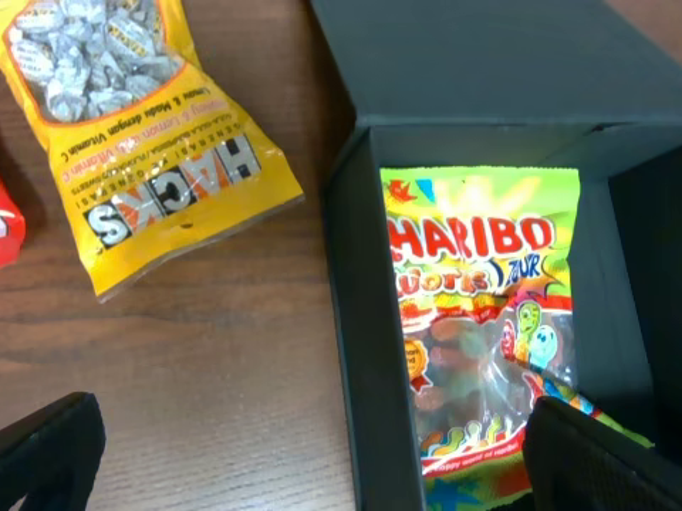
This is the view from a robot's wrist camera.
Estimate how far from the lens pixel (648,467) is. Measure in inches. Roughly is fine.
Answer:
The depth is 3 inches.
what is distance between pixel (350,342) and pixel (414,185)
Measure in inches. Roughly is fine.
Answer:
Just about 3 inches.
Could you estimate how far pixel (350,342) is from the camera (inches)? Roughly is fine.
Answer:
Roughly 9 inches from the viewpoint.
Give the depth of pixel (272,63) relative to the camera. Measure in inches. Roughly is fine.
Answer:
It's roughly 11 inches from the lens.
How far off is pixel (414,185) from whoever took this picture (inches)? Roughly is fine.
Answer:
10 inches or so.
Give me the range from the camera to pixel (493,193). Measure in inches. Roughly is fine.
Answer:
Roughly 10 inches from the viewpoint.
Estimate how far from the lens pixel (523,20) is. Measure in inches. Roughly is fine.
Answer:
Looks like 11 inches.
